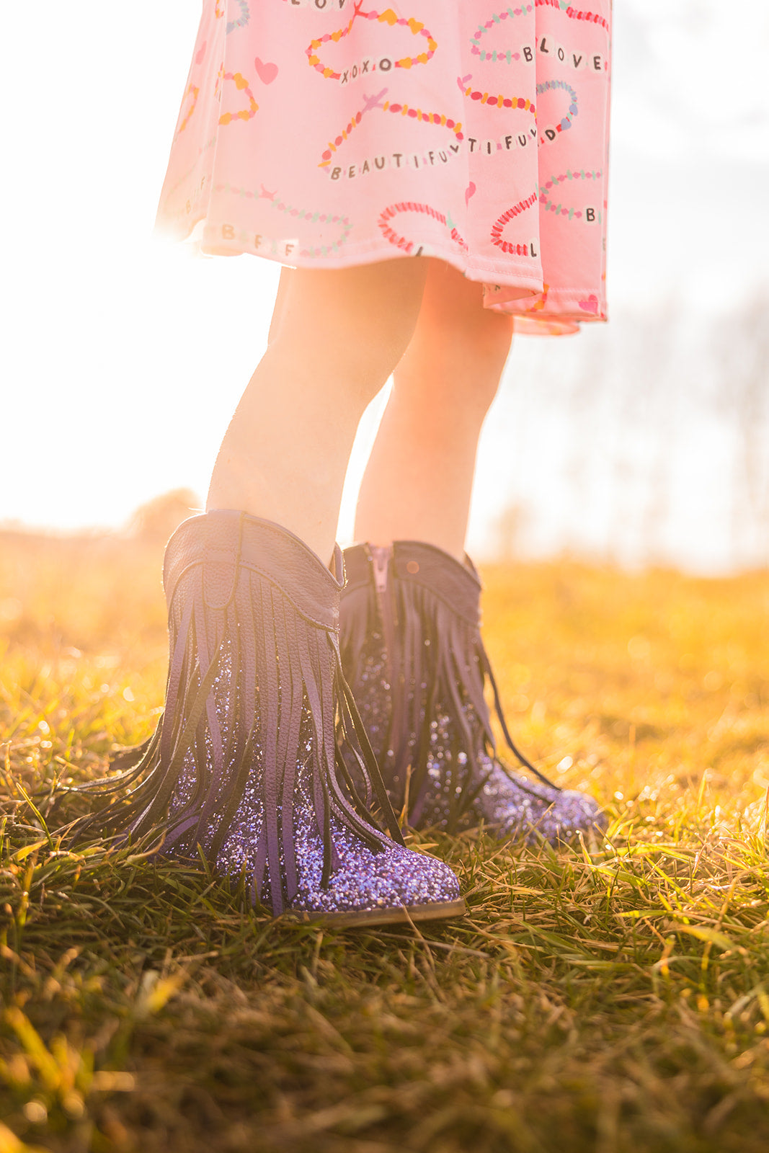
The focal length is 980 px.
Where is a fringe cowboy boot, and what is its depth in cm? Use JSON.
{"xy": [270, 739], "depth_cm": 42.9}
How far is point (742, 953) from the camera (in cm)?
37.8
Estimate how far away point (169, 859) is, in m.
0.432
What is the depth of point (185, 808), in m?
0.436
